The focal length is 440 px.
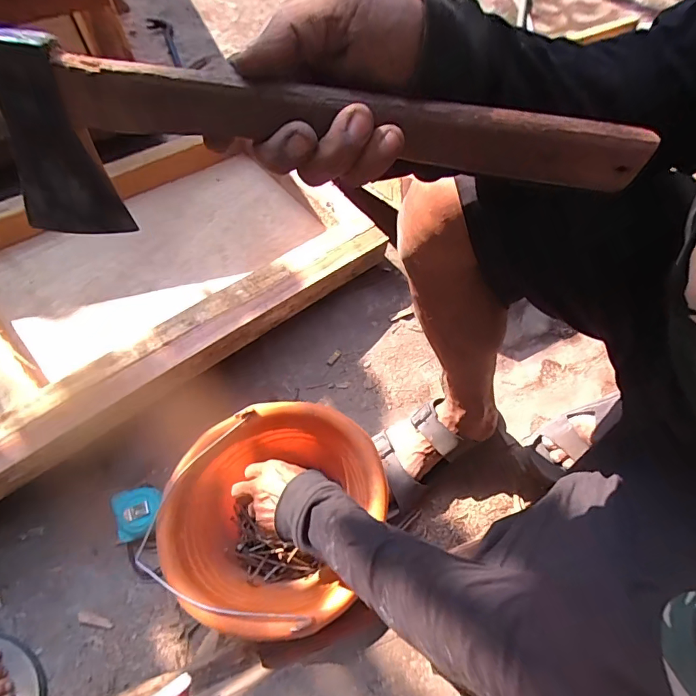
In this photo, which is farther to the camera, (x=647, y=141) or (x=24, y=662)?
(x=24, y=662)

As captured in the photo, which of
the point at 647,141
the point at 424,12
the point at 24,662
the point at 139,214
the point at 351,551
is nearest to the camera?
the point at 424,12

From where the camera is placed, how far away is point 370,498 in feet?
1.671

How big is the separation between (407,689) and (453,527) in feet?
0.754

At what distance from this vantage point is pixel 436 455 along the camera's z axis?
0.632 m

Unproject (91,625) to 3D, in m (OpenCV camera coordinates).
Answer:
(-0.337, 0.366, 0.571)

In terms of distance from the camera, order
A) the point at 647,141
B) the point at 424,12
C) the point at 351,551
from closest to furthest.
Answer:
the point at 424,12 < the point at 647,141 < the point at 351,551

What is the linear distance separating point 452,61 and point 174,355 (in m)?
0.528

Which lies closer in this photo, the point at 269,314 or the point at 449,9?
the point at 449,9

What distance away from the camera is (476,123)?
22.3cm

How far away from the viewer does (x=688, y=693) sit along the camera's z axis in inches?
7.07

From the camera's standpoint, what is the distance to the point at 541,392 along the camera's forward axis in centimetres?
73.9

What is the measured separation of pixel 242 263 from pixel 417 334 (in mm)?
340

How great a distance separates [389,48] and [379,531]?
0.346 metres

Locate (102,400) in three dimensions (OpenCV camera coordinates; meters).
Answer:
(-0.326, 0.071, 0.585)

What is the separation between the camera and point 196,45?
120.0 cm

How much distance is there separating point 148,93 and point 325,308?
0.580m

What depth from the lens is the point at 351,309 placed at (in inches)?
31.78

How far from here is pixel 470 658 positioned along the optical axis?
0.266 m

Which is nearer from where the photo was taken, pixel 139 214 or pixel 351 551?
pixel 351 551

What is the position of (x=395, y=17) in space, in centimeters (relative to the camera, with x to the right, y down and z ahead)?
(2.1, -14.7, 19.8)

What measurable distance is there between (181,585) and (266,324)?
1.247 feet

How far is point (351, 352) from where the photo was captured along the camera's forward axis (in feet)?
2.522
